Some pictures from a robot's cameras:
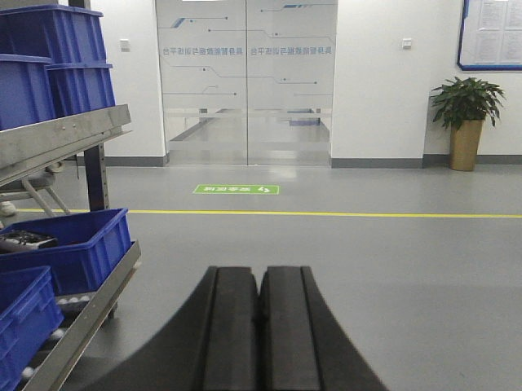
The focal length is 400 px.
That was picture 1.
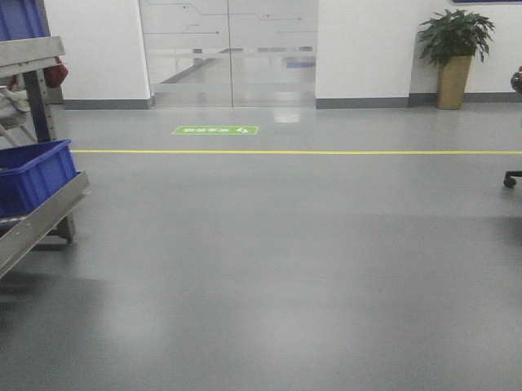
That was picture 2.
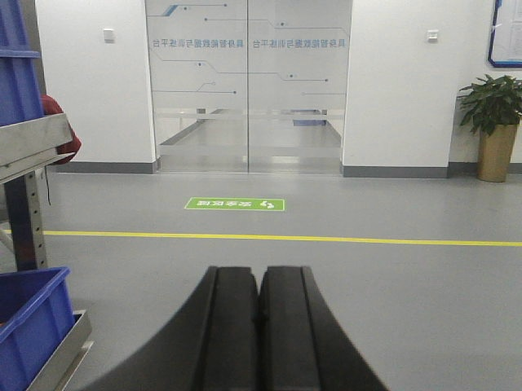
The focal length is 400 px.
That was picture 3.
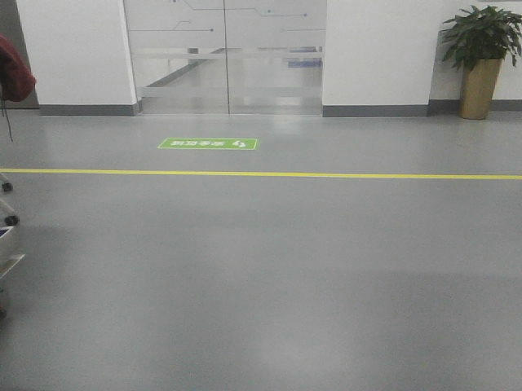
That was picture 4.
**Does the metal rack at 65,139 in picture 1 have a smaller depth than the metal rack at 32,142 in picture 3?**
no

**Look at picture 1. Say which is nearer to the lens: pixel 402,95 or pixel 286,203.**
pixel 286,203

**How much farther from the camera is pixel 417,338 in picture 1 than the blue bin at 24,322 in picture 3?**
0.68 metres

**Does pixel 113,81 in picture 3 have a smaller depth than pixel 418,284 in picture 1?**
no

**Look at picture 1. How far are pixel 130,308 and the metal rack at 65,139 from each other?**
about 1.01 metres

